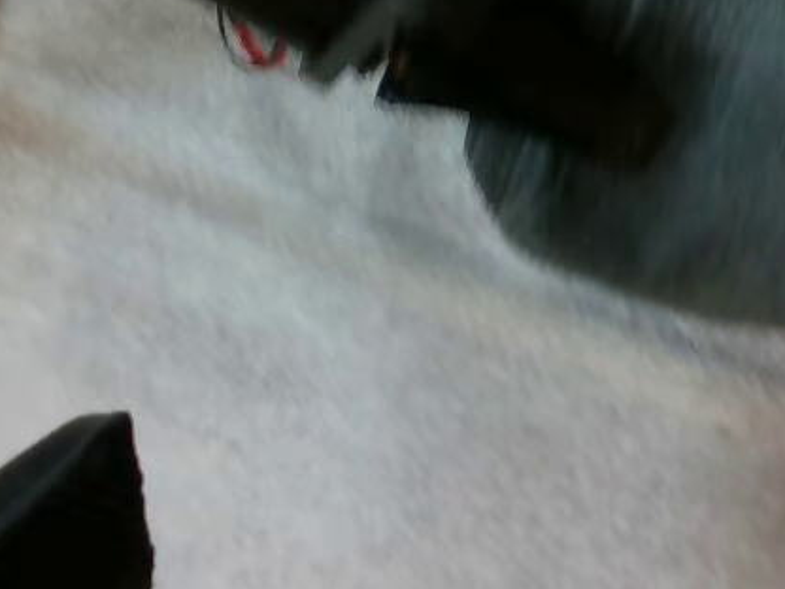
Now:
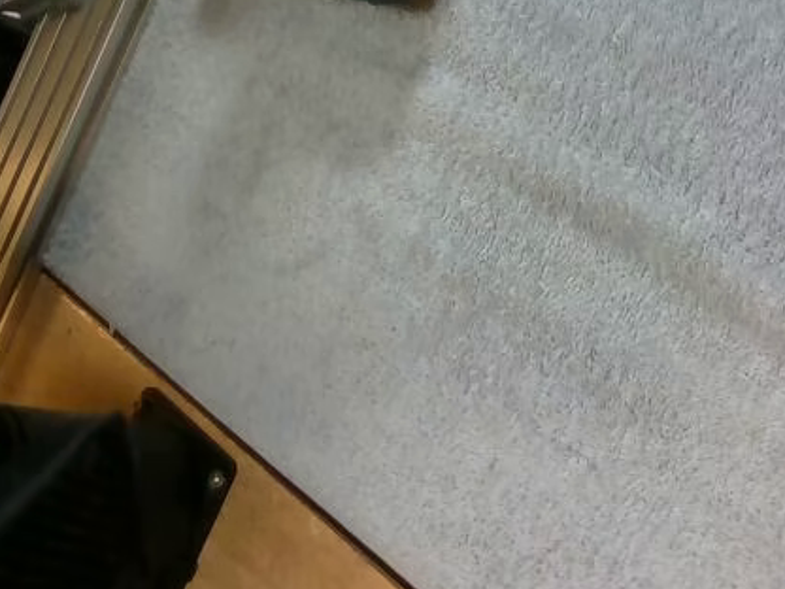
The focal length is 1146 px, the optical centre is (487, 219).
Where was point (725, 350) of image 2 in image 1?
[346, 308]
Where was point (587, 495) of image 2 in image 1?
[230, 471]
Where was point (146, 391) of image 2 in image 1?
out of view
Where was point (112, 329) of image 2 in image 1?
out of view
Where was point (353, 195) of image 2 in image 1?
out of view
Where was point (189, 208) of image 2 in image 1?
out of view
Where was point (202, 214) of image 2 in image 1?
out of view
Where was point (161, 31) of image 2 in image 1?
out of view
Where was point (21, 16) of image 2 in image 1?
out of view
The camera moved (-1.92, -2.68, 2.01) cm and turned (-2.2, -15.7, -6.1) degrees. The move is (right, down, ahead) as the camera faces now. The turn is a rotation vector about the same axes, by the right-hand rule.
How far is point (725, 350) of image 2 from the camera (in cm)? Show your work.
Match in image 1: (346, 308)
Lens distortion: small
Corrected for the turn = (346, 308) rotated by (2.2, 15.7, 6.1) degrees = (655, 265)
Disparity in y = 265 - 350 = -85 px
Pixels from centre = 265 - 219 = 46 px
Depth = (focal length × move down - pixels from centre × move ahead) / disparity = (1146 × (-2.68) - 46 × 2.01) / (-85) = (-3071.28 - 92.46) / (-85) = -3163.74 / (-85) = 37.2 cm
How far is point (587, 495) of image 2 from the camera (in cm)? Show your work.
Match in image 1: (230, 471)
Lens distortion: small
Corrected for the turn = (230, 471) rotated by (2.2, 15.7, 6.1) degrees = (526, 408)
Disparity in y = 408 - 495 = -87 px
Pixels from centre = 408 - 219 = 189 px
Depth = (focal length × move down - pixels from centre × move ahead) / disparity = (1146 × (-2.68) - 189 × 2.01) / (-87) = (-3071.28 - 379.89) / (-87) = -3451.17 / (-87) = 39.7 cm
